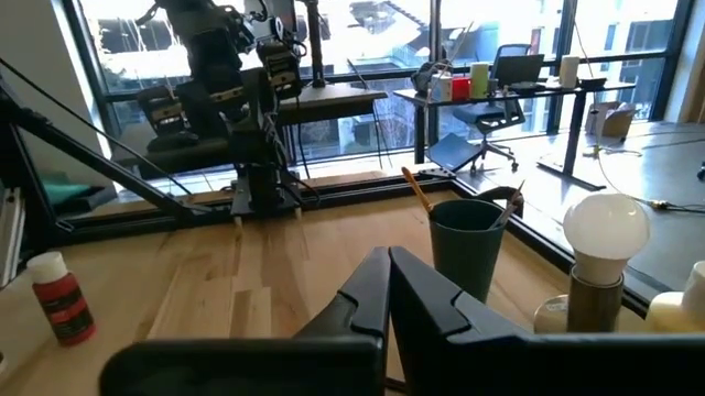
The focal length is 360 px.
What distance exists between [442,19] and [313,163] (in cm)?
194.0

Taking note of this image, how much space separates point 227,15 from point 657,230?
2.620 metres

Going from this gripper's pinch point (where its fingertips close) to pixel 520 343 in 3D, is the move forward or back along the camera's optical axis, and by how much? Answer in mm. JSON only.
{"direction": "back", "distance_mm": 72}

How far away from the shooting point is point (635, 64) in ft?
13.956

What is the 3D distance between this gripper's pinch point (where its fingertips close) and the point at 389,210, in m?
0.543

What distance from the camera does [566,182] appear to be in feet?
9.667

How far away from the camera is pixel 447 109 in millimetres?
3678

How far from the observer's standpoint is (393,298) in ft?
0.284

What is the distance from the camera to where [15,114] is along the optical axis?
1.663 ft

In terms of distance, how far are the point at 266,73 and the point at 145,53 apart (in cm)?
338.8

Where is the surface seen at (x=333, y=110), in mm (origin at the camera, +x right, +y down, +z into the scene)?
(-82, -266, 1086)

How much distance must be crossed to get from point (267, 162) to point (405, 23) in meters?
3.370

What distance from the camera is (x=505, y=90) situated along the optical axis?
237.4cm

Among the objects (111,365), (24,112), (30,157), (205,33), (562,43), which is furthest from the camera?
(562,43)

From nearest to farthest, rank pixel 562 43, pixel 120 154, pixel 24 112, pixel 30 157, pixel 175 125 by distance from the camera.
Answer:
pixel 175 125
pixel 24 112
pixel 30 157
pixel 120 154
pixel 562 43

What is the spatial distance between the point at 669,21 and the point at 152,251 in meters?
5.769

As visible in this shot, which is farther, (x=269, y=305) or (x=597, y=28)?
(x=597, y=28)

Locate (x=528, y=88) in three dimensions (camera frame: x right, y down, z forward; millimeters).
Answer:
(1127, -734, 2379)

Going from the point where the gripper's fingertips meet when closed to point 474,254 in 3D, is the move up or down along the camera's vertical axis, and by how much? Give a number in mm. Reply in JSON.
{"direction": "down", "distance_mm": 38}

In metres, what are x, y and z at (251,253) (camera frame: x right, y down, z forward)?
(-0.164, 0.084, 0.538)

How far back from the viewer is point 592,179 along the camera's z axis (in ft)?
9.590

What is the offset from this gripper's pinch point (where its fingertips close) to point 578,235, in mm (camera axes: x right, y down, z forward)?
(167, 12, 179)

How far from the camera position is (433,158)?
11.413ft

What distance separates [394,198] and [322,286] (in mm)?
300

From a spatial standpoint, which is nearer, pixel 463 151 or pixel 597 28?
pixel 463 151

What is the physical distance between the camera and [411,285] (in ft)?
0.253
